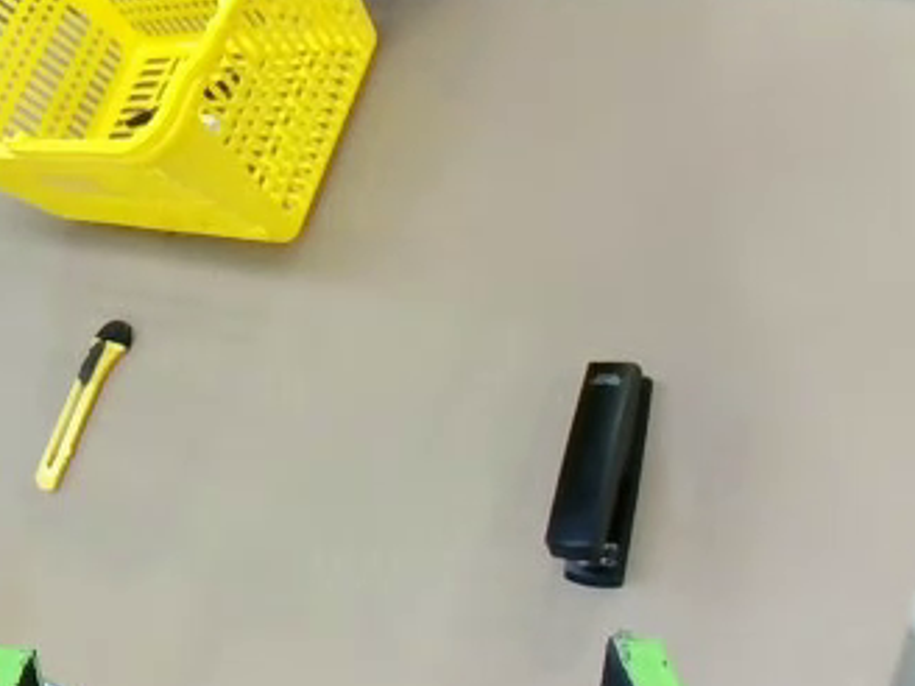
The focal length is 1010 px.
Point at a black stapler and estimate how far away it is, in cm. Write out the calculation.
Pixel: (603, 453)
Edges: (581, 584), (615, 364)
Size in the image = sqrt((615 - 581)^2 + (584 - 364)^2) = 223 px
True size ≈ 12.0 cm
Distance = focal length * true size / size in the image = 1010 * 12.0 / 223 = 54.3 cm
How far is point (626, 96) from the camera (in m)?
0.63
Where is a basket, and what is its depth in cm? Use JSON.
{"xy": [146, 54], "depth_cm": 90.9}
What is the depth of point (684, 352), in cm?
54.9
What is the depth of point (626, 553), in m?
0.52
